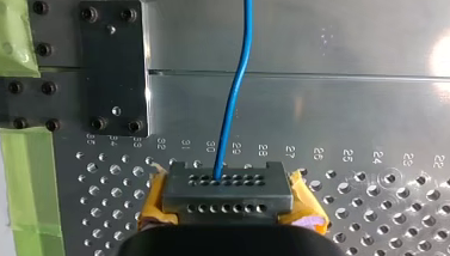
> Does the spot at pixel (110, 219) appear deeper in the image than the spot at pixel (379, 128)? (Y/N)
Y
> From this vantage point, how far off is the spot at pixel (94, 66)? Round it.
About 27 cm from the camera.
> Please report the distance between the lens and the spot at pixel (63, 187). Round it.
The spot at pixel (63, 187) sits about 31 cm away.
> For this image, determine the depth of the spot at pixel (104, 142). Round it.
Estimated at 29 cm.
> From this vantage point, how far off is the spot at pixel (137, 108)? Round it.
The spot at pixel (137, 108) sits about 27 cm away.
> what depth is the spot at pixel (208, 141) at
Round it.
That's 27 cm.
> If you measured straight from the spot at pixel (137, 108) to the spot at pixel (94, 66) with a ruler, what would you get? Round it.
It's about 5 cm.
